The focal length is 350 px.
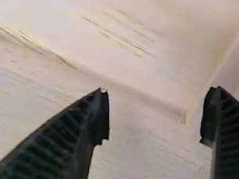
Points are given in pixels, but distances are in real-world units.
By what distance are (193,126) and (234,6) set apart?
0.058 metres

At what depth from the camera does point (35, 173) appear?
0.307 feet

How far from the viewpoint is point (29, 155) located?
99 millimetres

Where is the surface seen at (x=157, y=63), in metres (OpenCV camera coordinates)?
(0.017, -0.012, 0.155)

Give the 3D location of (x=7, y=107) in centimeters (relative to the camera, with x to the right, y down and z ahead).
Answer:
(-5.3, 0.8, 17.0)

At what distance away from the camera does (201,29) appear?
5.78 inches

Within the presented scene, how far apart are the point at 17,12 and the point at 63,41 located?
0.023 metres

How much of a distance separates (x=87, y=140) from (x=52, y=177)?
24 mm

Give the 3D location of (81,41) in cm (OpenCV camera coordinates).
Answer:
(-1.7, -2.1, 15.2)

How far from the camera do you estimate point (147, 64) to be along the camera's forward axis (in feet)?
0.508

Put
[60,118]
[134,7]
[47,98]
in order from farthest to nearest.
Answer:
1. [47,98]
2. [134,7]
3. [60,118]

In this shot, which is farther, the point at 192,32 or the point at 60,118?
the point at 192,32

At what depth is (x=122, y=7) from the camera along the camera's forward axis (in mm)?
144

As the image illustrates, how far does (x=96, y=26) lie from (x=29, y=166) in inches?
2.84

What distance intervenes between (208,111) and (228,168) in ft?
0.105

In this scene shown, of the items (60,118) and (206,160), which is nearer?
(60,118)

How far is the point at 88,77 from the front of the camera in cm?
15.6

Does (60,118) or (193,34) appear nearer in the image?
(60,118)

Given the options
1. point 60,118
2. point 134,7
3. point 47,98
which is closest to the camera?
point 60,118

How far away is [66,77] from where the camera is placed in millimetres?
155

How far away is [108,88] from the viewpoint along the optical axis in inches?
6.25

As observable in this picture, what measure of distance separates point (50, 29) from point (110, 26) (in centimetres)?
2.6

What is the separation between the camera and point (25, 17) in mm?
148
